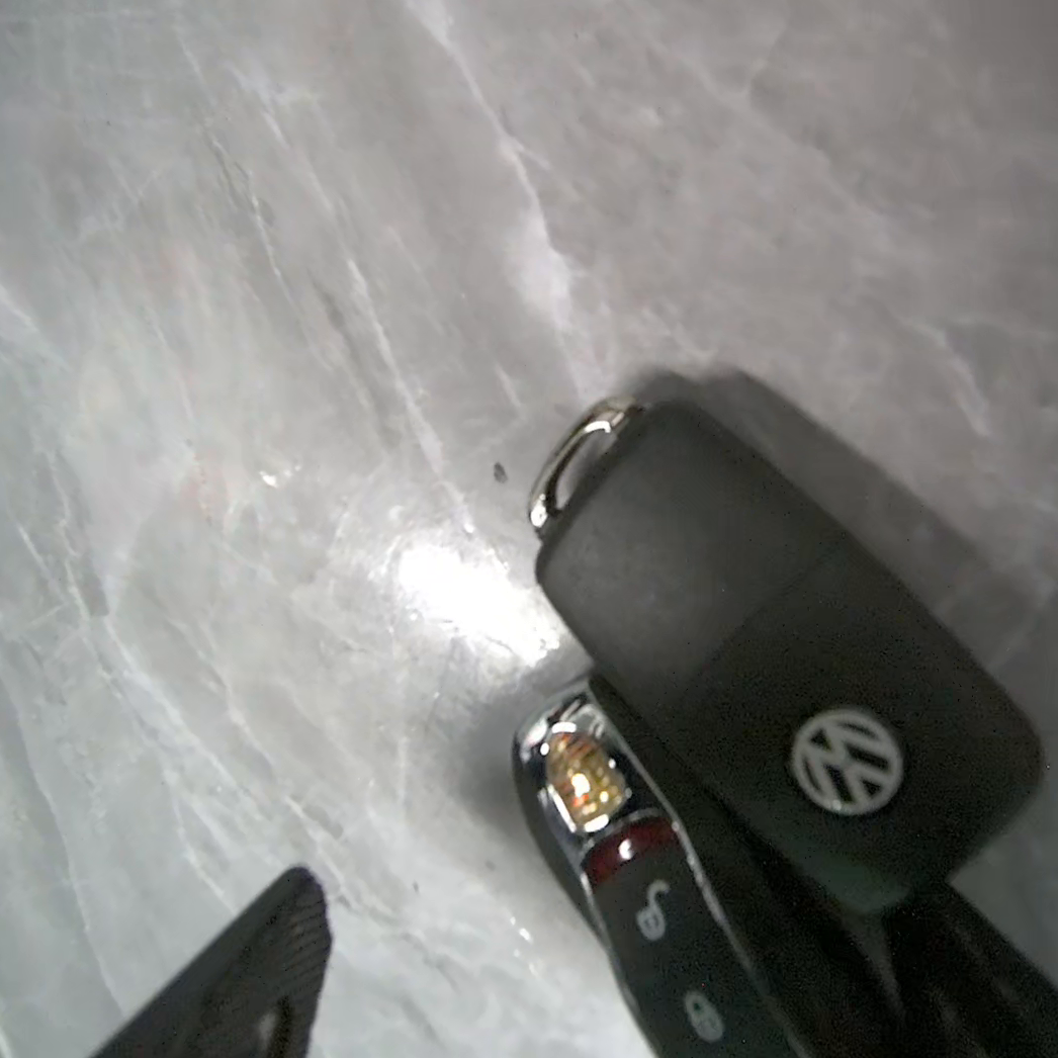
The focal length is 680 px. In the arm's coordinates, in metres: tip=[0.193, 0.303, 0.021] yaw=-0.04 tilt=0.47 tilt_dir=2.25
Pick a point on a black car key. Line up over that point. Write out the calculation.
Black car key: at (815, 696)
Where the gripper would land: (585, 907)
Error right in the picture: about 0.029 m
Error up in the picture: about 0.034 m
Picture right, in the arm's axes = (cos(yaw), sin(yaw)) = (cos(-0.04), sin(-0.04)) = (0.999, -0.040)
Picture up, in the arm's axes = (-sin(yaw), cos(yaw)) = (0.040, 0.999)
Move = error right * picture right + error up * picture up = 0.029 * (0.999, -0.040) + 0.034 * (0.040, 0.999) = (0.030, 0.033) m
Target = tip + move = (0.193, 0.303) + (0.030, 0.033) = (0.223, 0.336) m
Length of the move = sqrt(0.030^2 + 0.033^2) = 0.045 m
Lined up already (within 0.02 m)? 0.045 >= 0.02, so no
